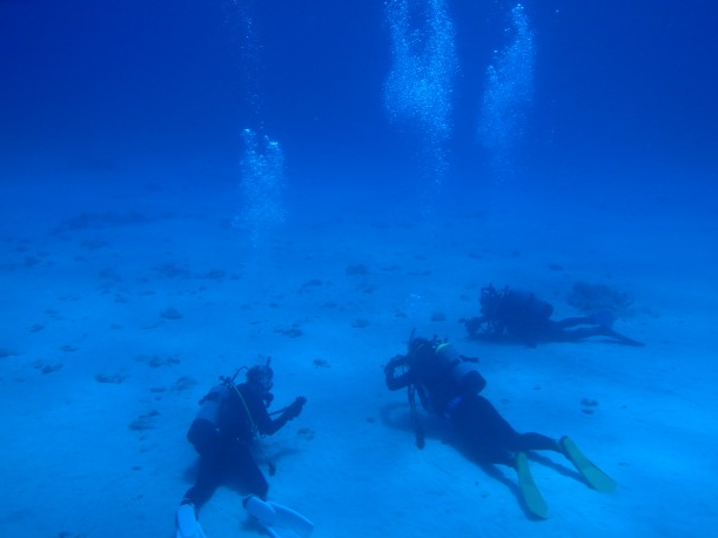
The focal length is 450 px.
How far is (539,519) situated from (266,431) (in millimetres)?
4006

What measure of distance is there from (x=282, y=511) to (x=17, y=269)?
18.3 metres

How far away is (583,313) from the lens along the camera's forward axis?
1447 centimetres

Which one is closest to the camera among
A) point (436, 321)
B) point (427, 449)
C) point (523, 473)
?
point (523, 473)

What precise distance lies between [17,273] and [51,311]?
5679mm

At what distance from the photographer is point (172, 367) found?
10.9 m

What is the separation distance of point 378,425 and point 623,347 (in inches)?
286

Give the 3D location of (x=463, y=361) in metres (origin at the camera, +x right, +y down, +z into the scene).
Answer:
(1.78, 1.57, 7.66)

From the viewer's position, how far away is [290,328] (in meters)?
13.2

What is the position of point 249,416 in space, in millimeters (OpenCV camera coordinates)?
(-1656, 2235, 6793)

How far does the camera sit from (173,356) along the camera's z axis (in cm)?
1135

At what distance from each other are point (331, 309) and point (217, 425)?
837 centimetres

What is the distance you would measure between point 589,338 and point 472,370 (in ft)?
22.0

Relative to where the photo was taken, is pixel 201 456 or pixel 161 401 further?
pixel 161 401

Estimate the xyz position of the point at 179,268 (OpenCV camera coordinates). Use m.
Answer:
(-7.77, -0.02, 19.40)

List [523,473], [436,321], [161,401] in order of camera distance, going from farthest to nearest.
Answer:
[436,321], [161,401], [523,473]

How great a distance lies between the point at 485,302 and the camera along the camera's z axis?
1197 centimetres

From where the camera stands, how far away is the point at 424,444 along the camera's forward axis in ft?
25.2

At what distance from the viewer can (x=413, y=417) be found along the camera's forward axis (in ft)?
27.9

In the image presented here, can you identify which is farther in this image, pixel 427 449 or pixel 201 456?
pixel 427 449

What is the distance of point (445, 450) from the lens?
7.59 m

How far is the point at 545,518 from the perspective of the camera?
19.2ft

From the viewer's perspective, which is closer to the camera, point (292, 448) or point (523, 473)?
point (523, 473)
